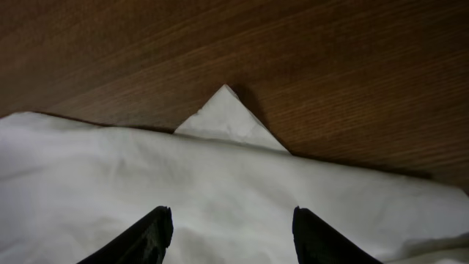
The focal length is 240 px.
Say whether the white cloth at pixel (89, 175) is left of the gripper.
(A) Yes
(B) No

A

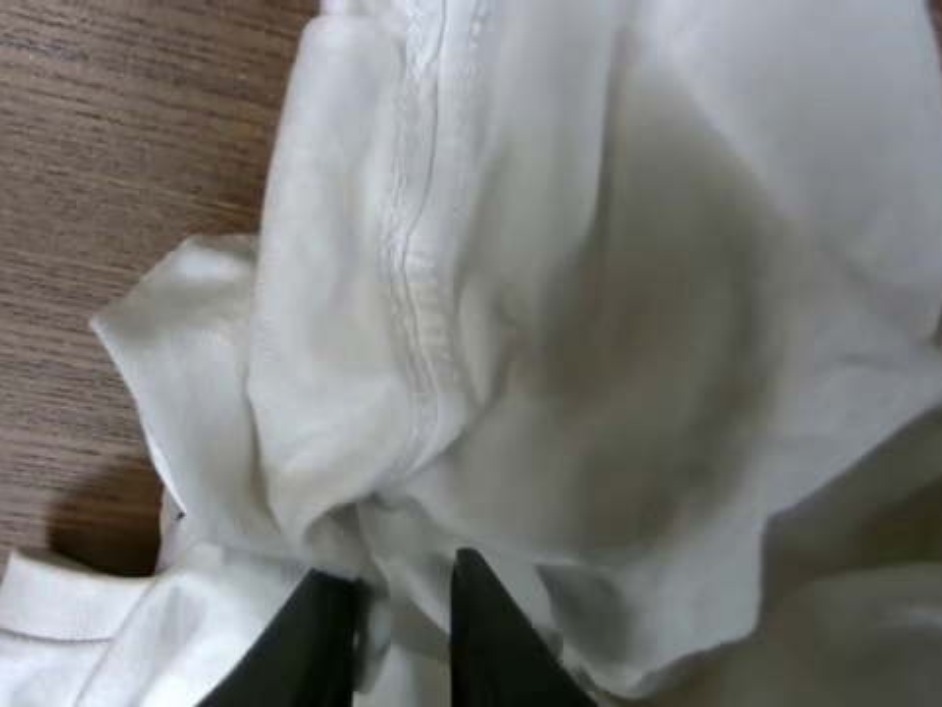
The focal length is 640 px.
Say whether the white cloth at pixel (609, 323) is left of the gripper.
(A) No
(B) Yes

A

